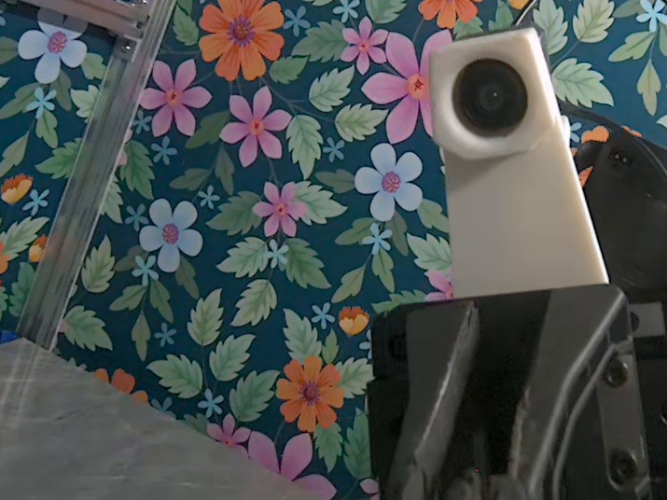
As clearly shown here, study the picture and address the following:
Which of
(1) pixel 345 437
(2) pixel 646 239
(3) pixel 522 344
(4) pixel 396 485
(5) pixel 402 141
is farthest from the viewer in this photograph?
(1) pixel 345 437

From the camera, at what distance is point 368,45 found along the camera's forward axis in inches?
30.69

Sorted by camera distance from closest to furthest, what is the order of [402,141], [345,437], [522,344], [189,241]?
[522,344] < [402,141] < [345,437] < [189,241]

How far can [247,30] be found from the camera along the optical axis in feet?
2.759

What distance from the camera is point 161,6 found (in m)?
0.868

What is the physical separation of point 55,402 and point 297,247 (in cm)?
29.3

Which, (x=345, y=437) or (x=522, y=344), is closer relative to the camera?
(x=522, y=344)

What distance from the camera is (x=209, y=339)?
2.943 feet

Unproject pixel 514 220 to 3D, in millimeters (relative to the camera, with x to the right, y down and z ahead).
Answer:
(54, -8, 183)

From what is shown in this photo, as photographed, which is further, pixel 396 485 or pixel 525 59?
pixel 525 59

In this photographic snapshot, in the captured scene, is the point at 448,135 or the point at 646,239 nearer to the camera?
the point at 448,135

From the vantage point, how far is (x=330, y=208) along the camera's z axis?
32.25 inches

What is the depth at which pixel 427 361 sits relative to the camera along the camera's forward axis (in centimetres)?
16.6

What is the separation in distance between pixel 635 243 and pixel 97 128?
801 millimetres

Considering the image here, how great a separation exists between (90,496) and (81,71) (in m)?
0.458

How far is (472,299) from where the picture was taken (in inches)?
7.08

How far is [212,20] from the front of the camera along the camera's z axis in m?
0.859

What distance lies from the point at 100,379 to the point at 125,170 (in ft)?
0.856

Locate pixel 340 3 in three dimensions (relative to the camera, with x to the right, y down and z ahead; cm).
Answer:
(0.9, -29.3, 78.8)

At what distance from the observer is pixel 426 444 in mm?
143

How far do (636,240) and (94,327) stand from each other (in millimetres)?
840

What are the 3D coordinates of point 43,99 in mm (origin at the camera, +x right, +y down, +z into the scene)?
(-328, -172, 829)

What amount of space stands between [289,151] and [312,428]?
0.328 metres
